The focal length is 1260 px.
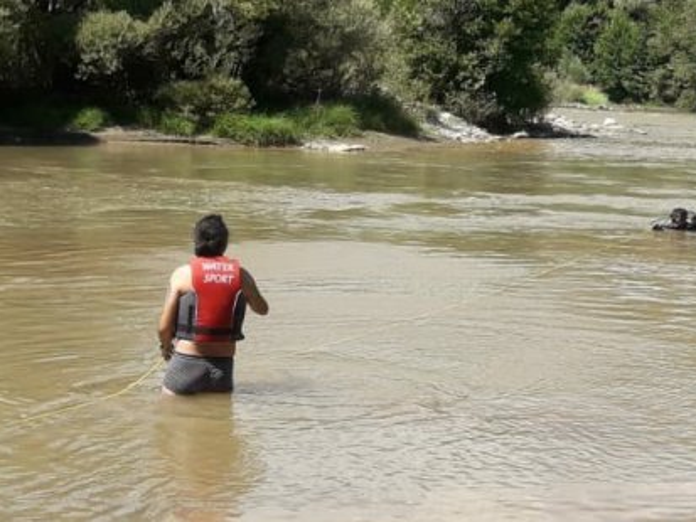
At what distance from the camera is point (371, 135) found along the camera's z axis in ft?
132

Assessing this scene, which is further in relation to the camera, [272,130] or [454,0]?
[454,0]

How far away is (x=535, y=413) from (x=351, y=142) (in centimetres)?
3070

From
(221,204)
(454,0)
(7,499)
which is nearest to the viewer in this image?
(7,499)

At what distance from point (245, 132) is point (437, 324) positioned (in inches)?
1060

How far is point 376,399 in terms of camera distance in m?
8.80

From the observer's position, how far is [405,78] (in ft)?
151

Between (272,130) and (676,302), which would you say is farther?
(272,130)

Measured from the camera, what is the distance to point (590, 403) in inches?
350

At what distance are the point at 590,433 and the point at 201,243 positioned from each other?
9.03 ft

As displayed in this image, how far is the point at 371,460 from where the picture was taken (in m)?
7.29

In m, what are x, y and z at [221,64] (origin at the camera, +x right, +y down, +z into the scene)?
(-4.00, -6.22, 39.86)

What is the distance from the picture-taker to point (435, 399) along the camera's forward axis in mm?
8867

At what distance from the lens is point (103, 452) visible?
24.0 feet

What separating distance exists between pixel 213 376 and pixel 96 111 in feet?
102

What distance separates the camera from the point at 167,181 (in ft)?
83.3

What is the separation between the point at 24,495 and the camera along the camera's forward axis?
21.3 ft

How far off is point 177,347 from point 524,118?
1636 inches

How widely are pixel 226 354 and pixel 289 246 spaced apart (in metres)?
8.30

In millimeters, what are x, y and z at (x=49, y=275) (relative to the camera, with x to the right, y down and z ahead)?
(-3233, 155, 13585)

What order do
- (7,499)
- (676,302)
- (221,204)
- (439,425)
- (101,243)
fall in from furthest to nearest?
1. (221,204)
2. (101,243)
3. (676,302)
4. (439,425)
5. (7,499)

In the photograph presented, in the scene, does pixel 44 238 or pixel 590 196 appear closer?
pixel 44 238

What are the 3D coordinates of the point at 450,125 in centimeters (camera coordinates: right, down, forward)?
(368, -486, 4536)
